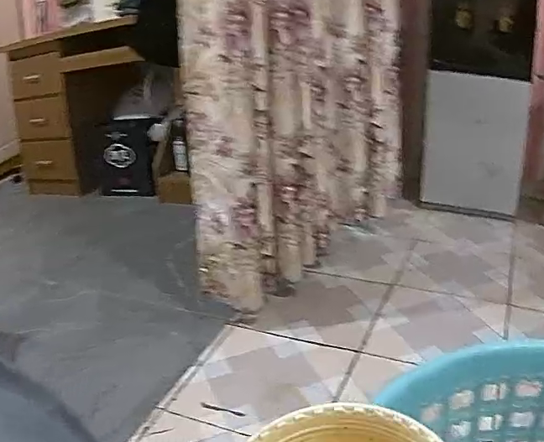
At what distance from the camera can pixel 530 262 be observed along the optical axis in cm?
139.9

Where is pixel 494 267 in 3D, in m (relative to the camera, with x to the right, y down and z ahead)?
(0.631, 0.116, 1.379)

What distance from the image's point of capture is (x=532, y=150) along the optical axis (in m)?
1.802

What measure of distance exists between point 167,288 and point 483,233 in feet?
3.283

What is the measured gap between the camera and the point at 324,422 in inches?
4.53

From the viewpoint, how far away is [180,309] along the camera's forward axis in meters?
1.278

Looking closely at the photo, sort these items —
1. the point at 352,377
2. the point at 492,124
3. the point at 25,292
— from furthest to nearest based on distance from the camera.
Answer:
the point at 492,124 > the point at 25,292 > the point at 352,377

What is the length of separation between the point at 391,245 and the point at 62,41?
5.121 ft

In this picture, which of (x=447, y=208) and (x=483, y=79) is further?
(x=447, y=208)

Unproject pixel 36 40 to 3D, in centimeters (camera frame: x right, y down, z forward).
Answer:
(-101.0, -80.8, 197.4)

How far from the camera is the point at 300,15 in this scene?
42.64 inches

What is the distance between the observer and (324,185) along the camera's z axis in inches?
52.06

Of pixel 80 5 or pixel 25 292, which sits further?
pixel 80 5

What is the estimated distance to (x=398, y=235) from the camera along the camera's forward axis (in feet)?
5.232

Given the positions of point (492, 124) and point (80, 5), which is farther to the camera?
point (80, 5)

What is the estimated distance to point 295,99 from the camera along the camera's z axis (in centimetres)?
113.3

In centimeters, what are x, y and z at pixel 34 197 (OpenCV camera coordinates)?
(-112.7, -15.4, 229.8)

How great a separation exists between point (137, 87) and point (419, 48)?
1152 mm

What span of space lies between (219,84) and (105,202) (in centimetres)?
128.1

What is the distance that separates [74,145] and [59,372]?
1.298m

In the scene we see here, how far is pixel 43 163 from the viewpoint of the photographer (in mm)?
2247

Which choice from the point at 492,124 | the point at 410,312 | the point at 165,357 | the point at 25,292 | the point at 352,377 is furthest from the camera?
the point at 492,124

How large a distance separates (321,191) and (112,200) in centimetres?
110.9
